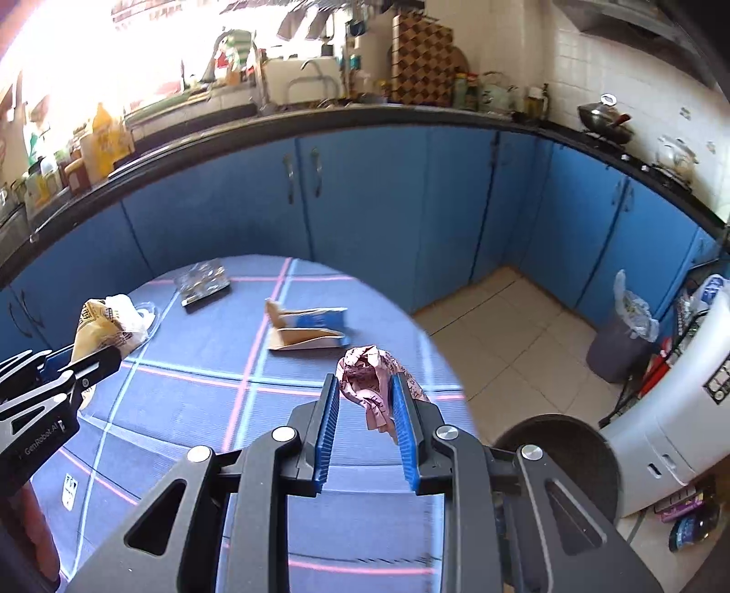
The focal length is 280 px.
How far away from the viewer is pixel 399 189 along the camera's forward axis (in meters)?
0.706

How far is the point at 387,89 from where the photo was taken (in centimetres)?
88.3

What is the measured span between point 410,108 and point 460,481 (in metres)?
0.765

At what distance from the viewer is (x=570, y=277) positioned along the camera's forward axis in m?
1.063

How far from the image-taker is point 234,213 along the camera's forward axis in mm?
503

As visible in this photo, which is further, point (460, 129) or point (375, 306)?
point (460, 129)

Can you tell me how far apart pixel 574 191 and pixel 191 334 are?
1.357 m

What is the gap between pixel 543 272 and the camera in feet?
3.935

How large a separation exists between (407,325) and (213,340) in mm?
215

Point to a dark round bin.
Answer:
(561, 461)

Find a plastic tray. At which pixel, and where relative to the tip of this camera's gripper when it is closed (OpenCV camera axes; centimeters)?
(203, 283), offset (-21.8, -7.2, 20.3)

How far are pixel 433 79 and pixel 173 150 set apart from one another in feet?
3.562

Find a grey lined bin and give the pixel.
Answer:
(615, 346)

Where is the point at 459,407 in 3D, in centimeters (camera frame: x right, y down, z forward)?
(8.2, 8.4, 22.2)

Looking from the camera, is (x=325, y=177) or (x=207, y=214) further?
(x=325, y=177)

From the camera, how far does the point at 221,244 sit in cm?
52.5

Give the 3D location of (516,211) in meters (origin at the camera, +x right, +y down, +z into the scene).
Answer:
(0.717, -0.464, 1.126)

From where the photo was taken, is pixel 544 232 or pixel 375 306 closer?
pixel 375 306

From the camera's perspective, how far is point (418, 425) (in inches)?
3.15

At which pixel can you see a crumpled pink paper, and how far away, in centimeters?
(372, 378), 12.2 centimeters

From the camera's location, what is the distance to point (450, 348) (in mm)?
1020

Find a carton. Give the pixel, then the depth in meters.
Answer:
(305, 330), 0.259 meters
